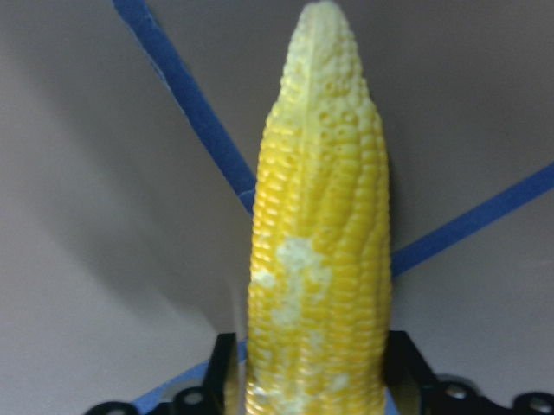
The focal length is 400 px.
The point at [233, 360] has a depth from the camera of 6 in.
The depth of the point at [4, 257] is 6 in.
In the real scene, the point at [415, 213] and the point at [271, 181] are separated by 3 in, point to point.
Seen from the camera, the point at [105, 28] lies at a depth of 6 in.
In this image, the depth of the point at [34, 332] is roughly 7 in.
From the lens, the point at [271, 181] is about 5 in away.
